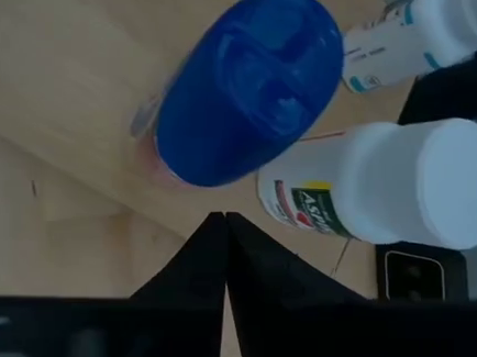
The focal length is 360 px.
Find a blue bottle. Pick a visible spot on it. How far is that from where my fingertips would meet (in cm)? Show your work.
Where the fingertips would meet: at (229, 232), depth ~ 11.0 cm
Blue bottle: at (254, 85), depth ~ 9.8 cm
Ahead = object depth - fingertip depth = 9.8 - 11.0 = -1.2 cm
Right of the fingertips ~ 0.6 cm
Down from the fingertips ~ -4.3 cm
Total distance = sqrt(ahead**2 + right**2 + down**2) = sqrt((-1.2)**2 + 0.6**2 + (-4.3)**2) = 4.5 cm
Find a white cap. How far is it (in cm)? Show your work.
Pixel: (442, 193)
Opposite edges: (434, 245), (442, 121)
Size in the image = sqrt((442 - 434)**2 + (245 - 121)**2) = 124 px
Physical size ~ 4.1 cm
Distance = focal length * physical size / size in the image = 360 * 4.1 / 124 = 11.9 cm
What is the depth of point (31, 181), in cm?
19.5
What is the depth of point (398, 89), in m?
0.232
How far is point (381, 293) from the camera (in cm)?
27.7
